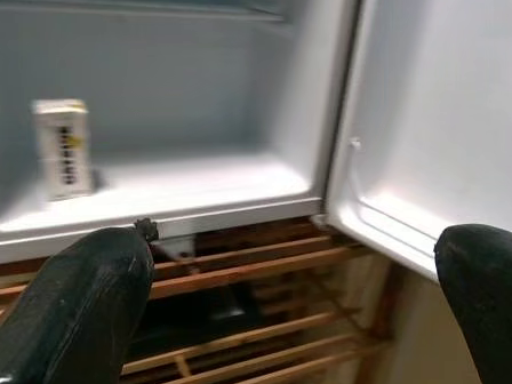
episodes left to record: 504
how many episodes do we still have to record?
504 episodes
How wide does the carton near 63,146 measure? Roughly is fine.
45 mm
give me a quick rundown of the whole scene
A small fridge-like compartment stands open with its door swung to the right, and a small white box with dark lettering sits inside on the left. Below it is a brown slatted rack that looks like wood. Two dark gripper fingers show at the lower left and right edges, and the image is a bit blurry.
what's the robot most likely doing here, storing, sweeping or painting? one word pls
Storing
